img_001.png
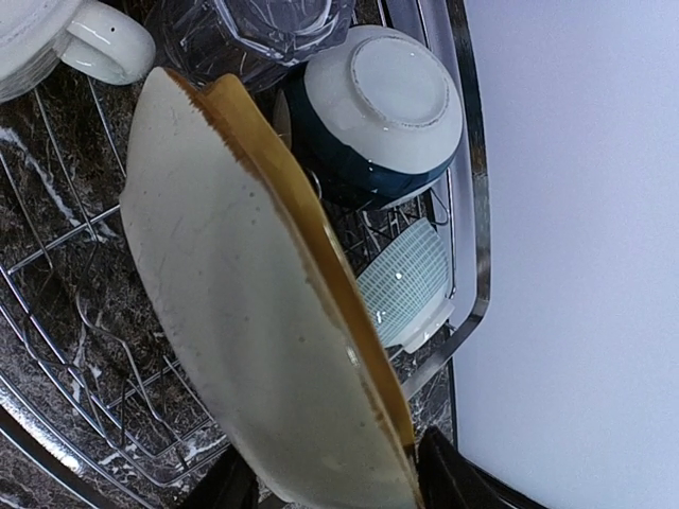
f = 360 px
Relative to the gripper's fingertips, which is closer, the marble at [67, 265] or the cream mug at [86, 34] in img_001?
cream mug
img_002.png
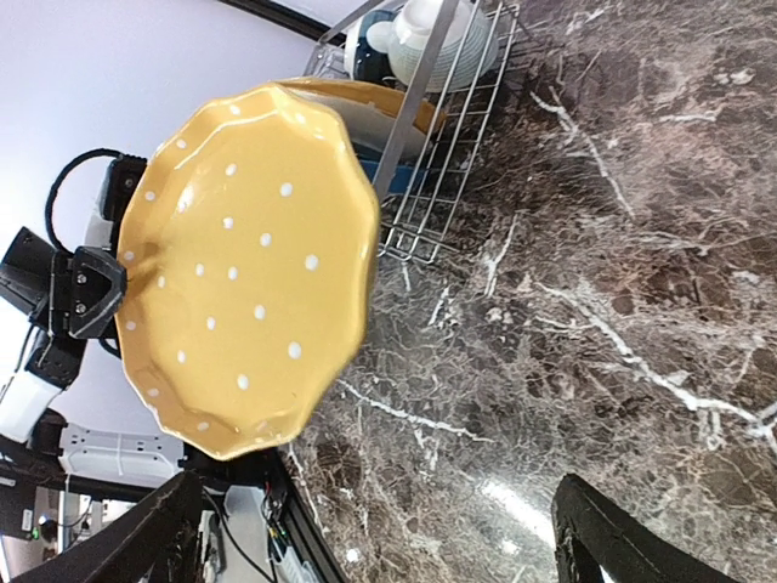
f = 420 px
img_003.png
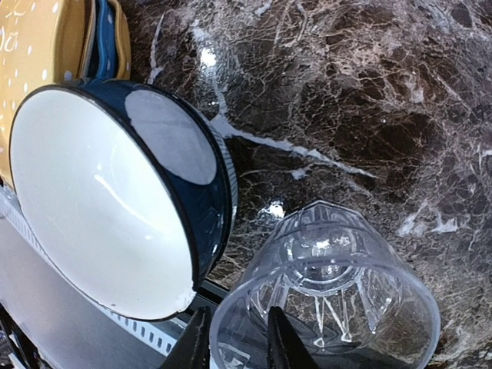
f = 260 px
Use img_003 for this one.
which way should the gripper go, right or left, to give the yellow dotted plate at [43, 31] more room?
right
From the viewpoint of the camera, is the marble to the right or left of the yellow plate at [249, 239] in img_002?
right
